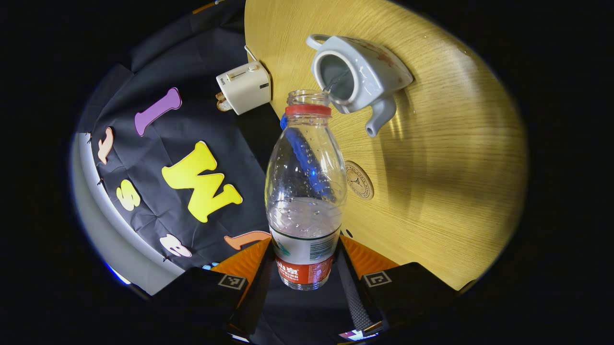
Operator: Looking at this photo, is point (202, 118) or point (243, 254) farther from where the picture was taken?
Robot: Point (202, 118).
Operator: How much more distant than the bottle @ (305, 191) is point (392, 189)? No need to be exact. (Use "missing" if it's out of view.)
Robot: Approx. 11 centimeters.
